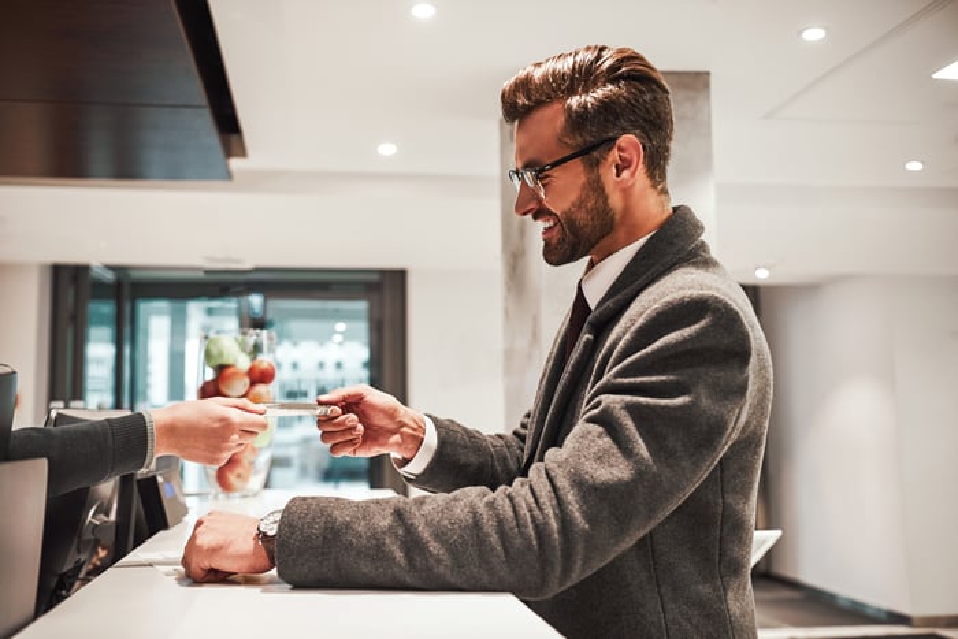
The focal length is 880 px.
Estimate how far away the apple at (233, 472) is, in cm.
227.9
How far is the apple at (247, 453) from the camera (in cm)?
227.1
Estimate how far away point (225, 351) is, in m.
2.182
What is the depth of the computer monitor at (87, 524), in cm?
159.4
